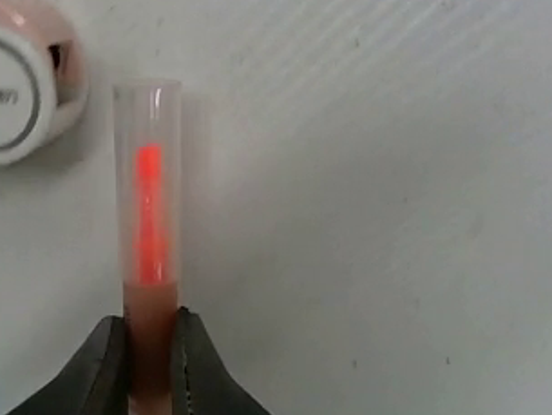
For this image, is pixel x=393, y=109 less than 0.2 meters away from the camera?
1) Yes 2) No
=> 1
What depth does the camera see pixel x=370, y=397 at?
1) 0.173 meters 2) 0.962 meters 3) 0.307 meters 4) 0.543 meters
=> 1
How far does the camera sit from pixel x=38, y=158?
1) 0.248 meters 2) 0.393 meters 3) 0.156 meters
=> 3
